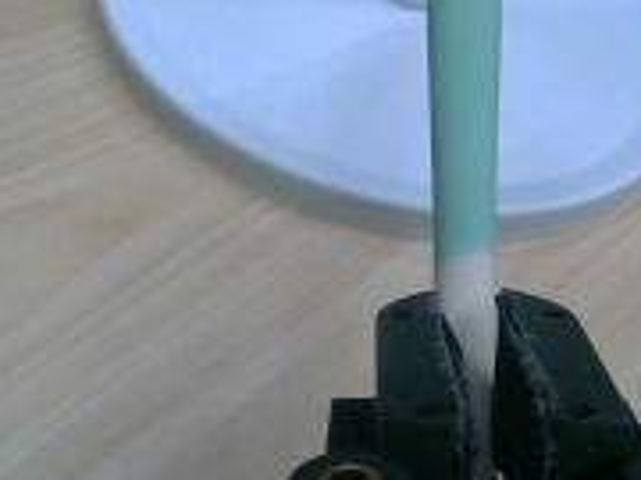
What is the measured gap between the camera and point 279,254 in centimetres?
20.9

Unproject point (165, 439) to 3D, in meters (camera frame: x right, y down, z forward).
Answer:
(-0.034, 0.044, 0.172)

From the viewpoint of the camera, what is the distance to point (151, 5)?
25.4 cm

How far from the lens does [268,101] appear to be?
0.769 ft

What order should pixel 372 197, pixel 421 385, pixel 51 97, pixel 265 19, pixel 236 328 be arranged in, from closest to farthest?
pixel 421 385 < pixel 236 328 < pixel 372 197 < pixel 51 97 < pixel 265 19

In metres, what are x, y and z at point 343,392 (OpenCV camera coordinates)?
(0.006, 0.037, 0.185)

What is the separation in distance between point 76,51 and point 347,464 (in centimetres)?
20.6

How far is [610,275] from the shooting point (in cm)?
22.3

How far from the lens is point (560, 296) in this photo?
21.5cm

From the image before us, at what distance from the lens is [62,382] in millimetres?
177

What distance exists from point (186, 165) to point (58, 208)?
0.119 ft

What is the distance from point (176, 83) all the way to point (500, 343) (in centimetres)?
15.7

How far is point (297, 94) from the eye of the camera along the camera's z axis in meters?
0.238

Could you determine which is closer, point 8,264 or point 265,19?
point 8,264

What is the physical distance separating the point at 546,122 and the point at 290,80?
0.273 feet

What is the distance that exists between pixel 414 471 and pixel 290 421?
104 millimetres

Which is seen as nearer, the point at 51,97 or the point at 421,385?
the point at 421,385

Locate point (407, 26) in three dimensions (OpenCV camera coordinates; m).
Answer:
(0.031, -0.072, 0.270)

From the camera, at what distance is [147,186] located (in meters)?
0.218

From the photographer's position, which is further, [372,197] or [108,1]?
[108,1]

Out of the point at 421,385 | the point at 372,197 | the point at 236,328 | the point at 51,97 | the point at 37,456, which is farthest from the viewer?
the point at 51,97

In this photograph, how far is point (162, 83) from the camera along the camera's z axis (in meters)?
0.230

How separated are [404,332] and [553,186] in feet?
0.488
